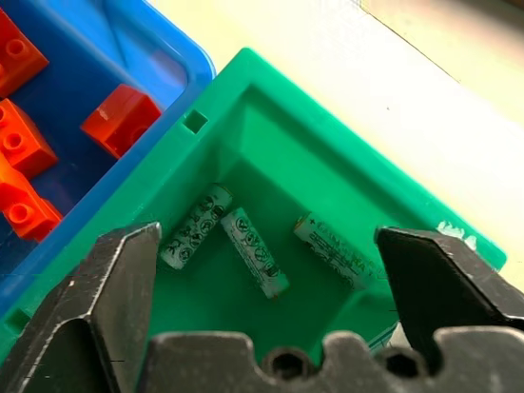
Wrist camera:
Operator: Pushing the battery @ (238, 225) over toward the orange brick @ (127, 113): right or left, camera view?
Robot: left
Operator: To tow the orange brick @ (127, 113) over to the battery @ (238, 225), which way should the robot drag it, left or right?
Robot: right
